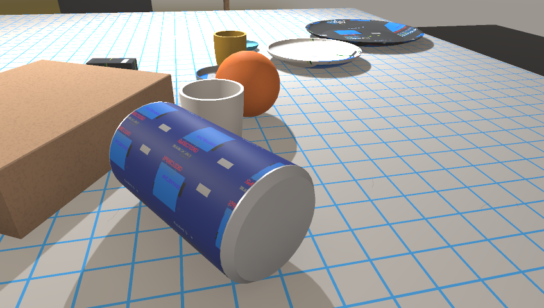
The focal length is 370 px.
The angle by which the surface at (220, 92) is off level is 87 degrees.
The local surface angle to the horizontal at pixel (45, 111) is 0 degrees.
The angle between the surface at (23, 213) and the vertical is 0 degrees.
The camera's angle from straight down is 60 degrees.
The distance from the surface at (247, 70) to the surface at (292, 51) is 0.29 m.
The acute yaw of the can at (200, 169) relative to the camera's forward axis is 46 degrees.
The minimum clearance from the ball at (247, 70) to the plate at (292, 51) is 0.13 m.
